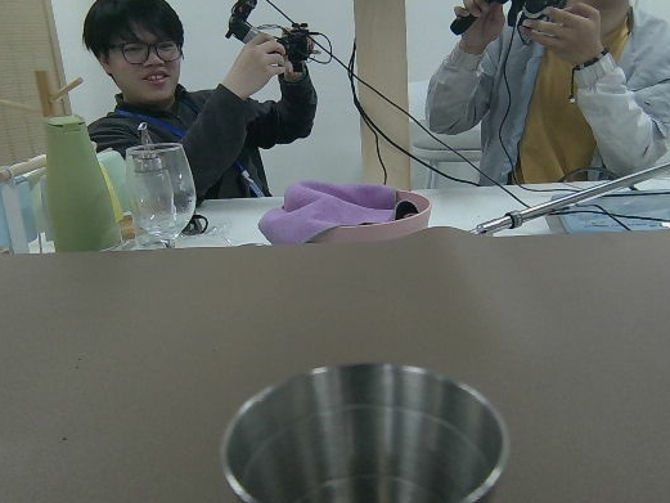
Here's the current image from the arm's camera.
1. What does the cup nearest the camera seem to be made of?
It seems to be made of shiny metal, probably stainless steel.
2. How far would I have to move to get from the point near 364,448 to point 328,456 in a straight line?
1.4 cm
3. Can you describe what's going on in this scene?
Two people are at a white table in the background, each holding up small black devices with cables running around them. The table also holds household items, including a green tapered object, a clear stemmed vessel and a purple cloth in a pink container. In the foreground, a shiny round cup sits in front of a plain brown surface.
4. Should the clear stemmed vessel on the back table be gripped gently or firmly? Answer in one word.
Gently
